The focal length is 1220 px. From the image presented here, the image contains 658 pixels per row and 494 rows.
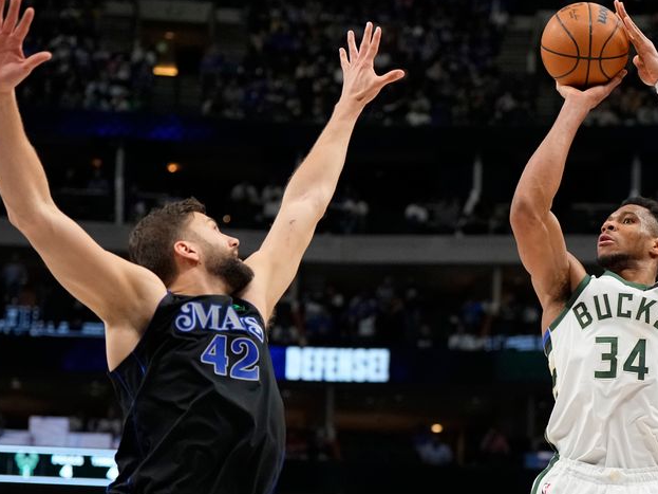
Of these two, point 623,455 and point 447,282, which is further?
point 447,282

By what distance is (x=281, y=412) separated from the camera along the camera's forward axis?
4426 mm

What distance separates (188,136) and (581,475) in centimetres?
2768

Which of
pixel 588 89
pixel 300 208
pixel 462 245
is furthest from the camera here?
pixel 462 245

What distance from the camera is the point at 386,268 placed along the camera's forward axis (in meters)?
33.2

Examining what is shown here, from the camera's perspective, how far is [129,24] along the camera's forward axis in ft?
124

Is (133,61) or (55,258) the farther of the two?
(133,61)

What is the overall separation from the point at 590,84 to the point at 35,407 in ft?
102

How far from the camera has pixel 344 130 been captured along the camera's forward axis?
547cm

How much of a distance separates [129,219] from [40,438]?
8726 mm

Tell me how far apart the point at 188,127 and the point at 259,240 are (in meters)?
4.07

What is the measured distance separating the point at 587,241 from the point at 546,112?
15.6ft

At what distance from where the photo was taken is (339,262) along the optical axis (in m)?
31.8

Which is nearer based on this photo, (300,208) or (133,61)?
(300,208)

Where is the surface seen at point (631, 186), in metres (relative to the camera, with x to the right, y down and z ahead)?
(8.12, -1.62, 32.60)

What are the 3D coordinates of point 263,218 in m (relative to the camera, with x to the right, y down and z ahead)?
(-1.62, -0.71, 30.32)

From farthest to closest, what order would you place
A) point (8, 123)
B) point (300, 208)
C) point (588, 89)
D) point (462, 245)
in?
1. point (462, 245)
2. point (588, 89)
3. point (300, 208)
4. point (8, 123)

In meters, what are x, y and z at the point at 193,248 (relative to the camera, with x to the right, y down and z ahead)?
(-0.51, 0.00, 4.59)

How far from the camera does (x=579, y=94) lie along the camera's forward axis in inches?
236

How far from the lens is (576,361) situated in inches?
222

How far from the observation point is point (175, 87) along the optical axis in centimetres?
3283

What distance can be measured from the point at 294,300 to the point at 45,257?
2557 cm

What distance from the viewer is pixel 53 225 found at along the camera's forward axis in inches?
160
